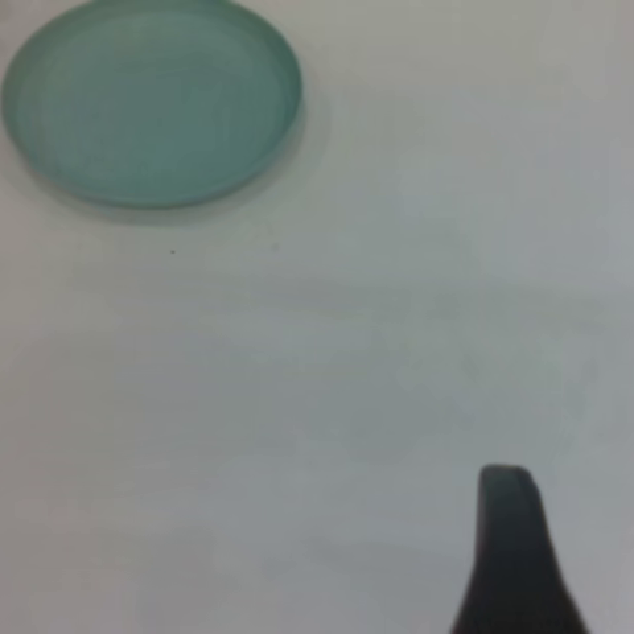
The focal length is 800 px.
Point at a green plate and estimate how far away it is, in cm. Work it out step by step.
Location: (143, 102)
Edge pixels: (1, 103), (299, 103)
Apparent span = 299 - 1 = 298 px
Actual span ≈ 20.4 cm
Depth = focal length · actual span / apparent span = 800 · 20.4 / 298 = 54.8 cm
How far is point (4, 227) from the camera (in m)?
0.519
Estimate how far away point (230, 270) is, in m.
0.512
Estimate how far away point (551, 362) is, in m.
0.490
